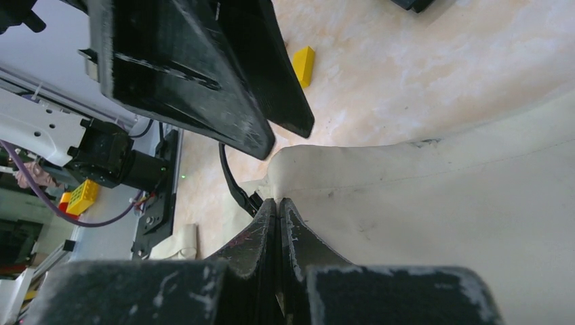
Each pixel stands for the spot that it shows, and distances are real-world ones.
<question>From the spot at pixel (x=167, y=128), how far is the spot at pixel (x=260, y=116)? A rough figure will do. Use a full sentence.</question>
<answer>The 3D distance between the spot at pixel (x=167, y=128) and the spot at pixel (x=260, y=116) comes to 561 mm.</answer>
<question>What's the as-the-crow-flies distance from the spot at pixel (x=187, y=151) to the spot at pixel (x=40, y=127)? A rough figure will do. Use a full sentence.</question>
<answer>The direct distance between the spot at pixel (x=187, y=151) and the spot at pixel (x=40, y=127) works out to 203 mm.</answer>
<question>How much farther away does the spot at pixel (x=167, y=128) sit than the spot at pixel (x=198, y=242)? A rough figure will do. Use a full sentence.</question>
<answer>The difference in camera distance, the spot at pixel (x=167, y=128) minus the spot at pixel (x=198, y=242), is 239 mm.</answer>
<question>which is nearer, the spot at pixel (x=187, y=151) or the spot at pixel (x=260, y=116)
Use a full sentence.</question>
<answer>Checking the spot at pixel (x=187, y=151) against the spot at pixel (x=260, y=116), the one with less depth is the spot at pixel (x=260, y=116).</answer>
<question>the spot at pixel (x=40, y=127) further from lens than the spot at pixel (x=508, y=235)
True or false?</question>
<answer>true</answer>
